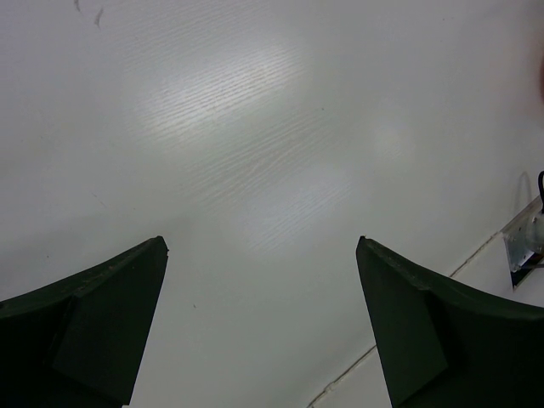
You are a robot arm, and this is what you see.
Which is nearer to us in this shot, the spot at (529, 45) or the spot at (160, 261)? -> spot at (160, 261)
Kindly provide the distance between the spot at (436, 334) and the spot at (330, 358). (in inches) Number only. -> 14.8
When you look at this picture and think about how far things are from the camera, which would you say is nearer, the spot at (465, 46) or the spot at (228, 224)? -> spot at (228, 224)
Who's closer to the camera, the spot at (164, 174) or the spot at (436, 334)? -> spot at (436, 334)
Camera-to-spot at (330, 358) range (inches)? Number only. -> 16.4
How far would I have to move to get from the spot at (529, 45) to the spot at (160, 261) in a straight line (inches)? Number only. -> 24.9
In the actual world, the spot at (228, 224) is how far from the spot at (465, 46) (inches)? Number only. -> 15.7
